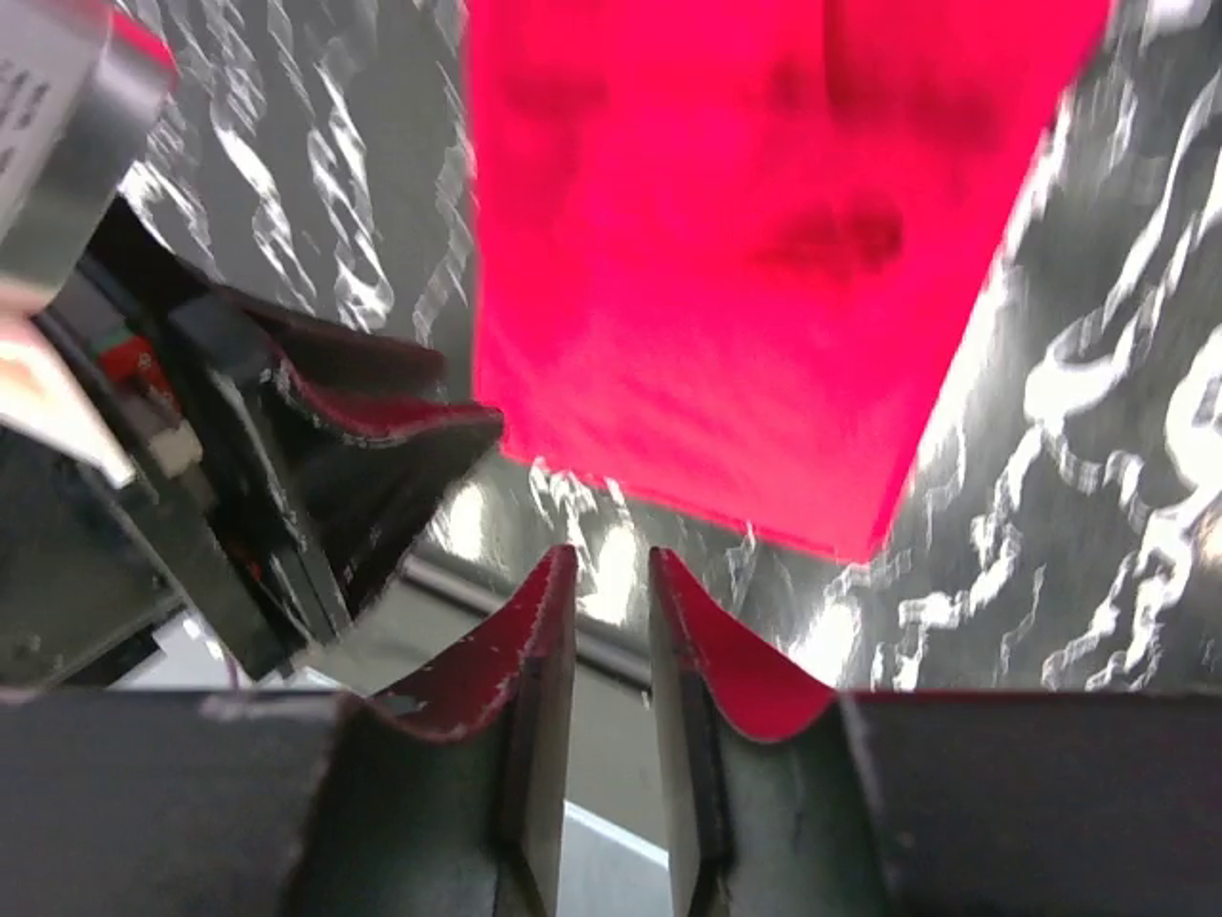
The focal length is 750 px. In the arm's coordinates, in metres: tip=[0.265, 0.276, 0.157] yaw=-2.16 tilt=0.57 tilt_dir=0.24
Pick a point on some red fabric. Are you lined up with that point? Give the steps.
Red fabric: at (745, 201)
Where the gripper would land: (781, 349)
Error right in the picture ≈ -0.016 m
Error up in the picture ≈ 0.047 m
Picture right, in the arm's axes = (cos(yaw), sin(yaw)) = (cos(-2.16), sin(-2.16)) = (-0.556, -0.831)
Picture up, in the arm's axes = (-sin(yaw), cos(yaw)) = (0.831, -0.556)
Move = error right · picture right + error up · picture up = -0.016 · (-0.556, -0.831) + 0.047 · (0.831, -0.556) = (0.048, -0.013) m
Goal = tip + move = (0.265, 0.276) + (0.048, -0.013) = (0.313, 0.263) m
Distance to move = √(0.048² + (-0.013)²) = 0.050 m
Lined up (within 0.02 m)? 0.050 ≥ 0.02, so no
